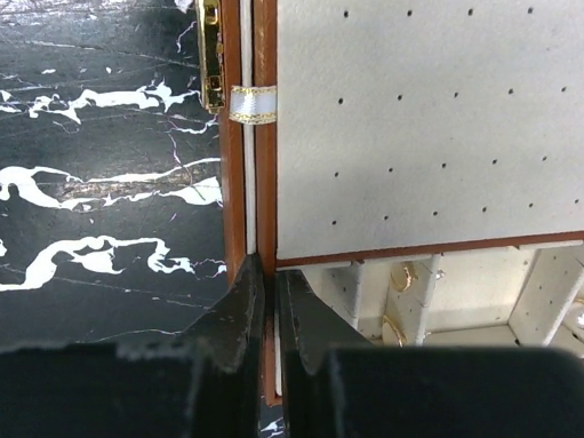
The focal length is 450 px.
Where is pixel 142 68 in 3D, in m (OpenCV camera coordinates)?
(-0.058, -0.058, 0.169)

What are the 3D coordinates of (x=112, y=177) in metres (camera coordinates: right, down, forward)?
(-0.078, -0.018, 0.191)

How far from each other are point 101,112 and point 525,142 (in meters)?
0.150

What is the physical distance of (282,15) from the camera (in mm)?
92

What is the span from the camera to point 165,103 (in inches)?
7.02

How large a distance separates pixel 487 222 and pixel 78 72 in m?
0.153

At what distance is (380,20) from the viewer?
96 millimetres

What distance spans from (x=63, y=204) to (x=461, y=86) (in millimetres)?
167

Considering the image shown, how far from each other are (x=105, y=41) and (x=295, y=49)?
0.329 feet

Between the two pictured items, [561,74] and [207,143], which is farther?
[207,143]

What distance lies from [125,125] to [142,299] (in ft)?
0.309

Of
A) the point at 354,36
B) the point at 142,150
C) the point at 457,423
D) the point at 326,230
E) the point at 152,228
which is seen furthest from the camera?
the point at 152,228

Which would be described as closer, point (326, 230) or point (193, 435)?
point (193, 435)

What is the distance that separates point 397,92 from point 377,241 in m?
0.042

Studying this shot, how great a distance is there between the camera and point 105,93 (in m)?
0.171

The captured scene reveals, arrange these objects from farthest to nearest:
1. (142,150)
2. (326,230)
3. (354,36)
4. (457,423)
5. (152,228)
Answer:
(152,228)
(142,150)
(326,230)
(354,36)
(457,423)

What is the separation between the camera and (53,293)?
216mm

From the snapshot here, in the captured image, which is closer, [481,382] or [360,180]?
[481,382]

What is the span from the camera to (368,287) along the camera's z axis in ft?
0.519

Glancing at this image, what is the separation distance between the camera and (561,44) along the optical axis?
0.106 meters

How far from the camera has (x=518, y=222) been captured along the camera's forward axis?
0.131 m

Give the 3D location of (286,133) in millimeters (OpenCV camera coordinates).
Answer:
(-1, -20, 105)

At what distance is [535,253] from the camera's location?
166 millimetres
